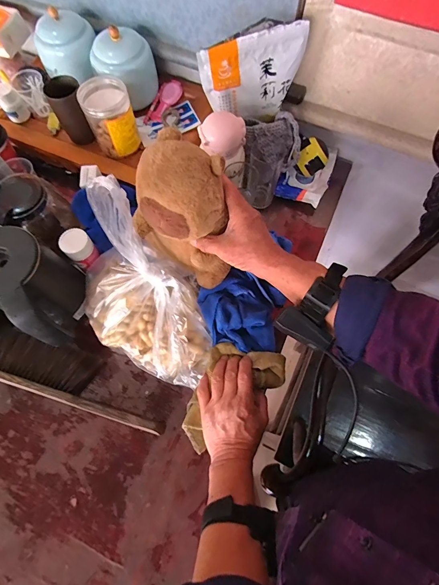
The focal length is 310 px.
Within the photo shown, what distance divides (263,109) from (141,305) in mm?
408

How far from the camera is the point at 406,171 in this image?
2.106 feet

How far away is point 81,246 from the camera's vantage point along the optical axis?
52.0 cm

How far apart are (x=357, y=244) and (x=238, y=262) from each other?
604mm

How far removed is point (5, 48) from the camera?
654 mm

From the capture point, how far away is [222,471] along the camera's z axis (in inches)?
16.32

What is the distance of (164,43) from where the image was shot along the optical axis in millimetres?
613

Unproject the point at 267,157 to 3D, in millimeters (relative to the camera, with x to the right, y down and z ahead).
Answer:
(91, -255, 584)

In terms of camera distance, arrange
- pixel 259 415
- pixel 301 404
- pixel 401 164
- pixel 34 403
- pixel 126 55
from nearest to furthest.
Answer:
pixel 259 415
pixel 34 403
pixel 126 55
pixel 401 164
pixel 301 404

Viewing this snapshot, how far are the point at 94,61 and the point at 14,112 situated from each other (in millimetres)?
200

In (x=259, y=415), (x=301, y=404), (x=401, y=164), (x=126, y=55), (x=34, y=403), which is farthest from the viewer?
(x=301, y=404)

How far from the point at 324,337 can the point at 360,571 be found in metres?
0.221

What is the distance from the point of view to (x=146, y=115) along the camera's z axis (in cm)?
65.0

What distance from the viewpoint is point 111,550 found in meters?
0.438

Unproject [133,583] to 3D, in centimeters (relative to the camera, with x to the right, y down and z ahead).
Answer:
(-11.9, 40.2, 42.6)

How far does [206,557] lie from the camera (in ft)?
1.083

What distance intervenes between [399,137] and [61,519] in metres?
0.847

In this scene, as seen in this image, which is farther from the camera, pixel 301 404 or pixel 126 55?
pixel 301 404

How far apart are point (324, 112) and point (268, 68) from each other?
0.509 feet

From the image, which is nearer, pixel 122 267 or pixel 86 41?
pixel 122 267

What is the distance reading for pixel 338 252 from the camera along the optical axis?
3.062 ft

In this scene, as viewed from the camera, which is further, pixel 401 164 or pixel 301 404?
pixel 301 404

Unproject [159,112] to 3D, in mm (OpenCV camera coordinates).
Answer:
(-125, -377, 648)
